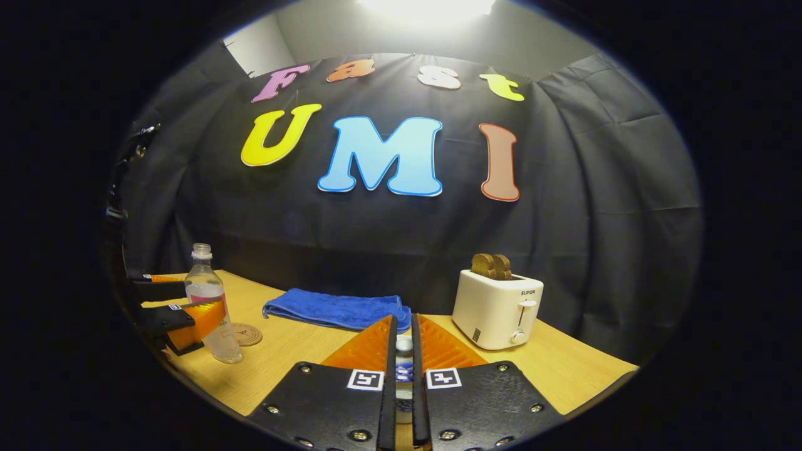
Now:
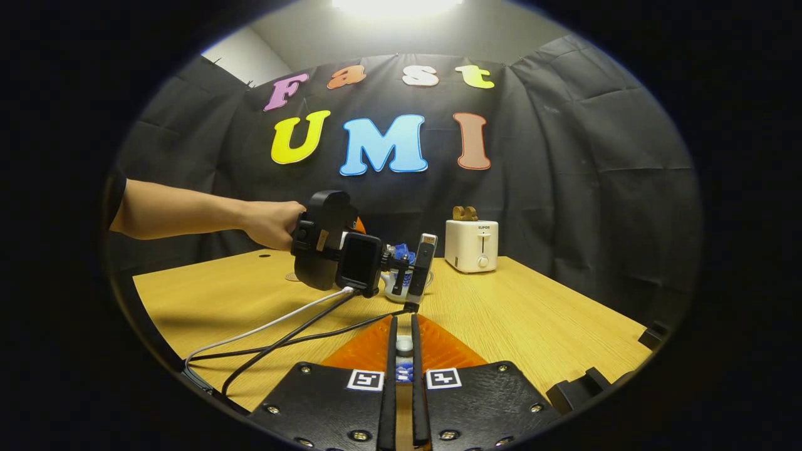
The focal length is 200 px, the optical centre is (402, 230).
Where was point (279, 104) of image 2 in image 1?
[268, 96]
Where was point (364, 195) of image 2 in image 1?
[347, 221]
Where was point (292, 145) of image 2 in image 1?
[266, 143]
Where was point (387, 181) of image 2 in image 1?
[382, 206]
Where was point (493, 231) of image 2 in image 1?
[537, 296]
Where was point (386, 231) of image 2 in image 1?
[372, 275]
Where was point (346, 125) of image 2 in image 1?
[337, 123]
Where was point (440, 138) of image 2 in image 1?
[460, 153]
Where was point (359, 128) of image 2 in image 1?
[353, 128]
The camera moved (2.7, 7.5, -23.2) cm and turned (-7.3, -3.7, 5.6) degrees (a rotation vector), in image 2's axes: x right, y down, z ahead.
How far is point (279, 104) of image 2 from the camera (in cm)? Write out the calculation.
Same point in image 1: (268, 96)
Lens distortion: too large to triangulate
Depth ~ 72.8 cm
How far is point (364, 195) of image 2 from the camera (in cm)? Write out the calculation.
Same point in image 1: (347, 221)
Lens distortion: small
With the camera's turn undone = (347, 221) rotated by (7.3, 3.7, -5.6) degrees = (358, 200)
Shift in x = 358 - 364 = -6 px, too small to triangulate
Depth ~ 76.1 cm
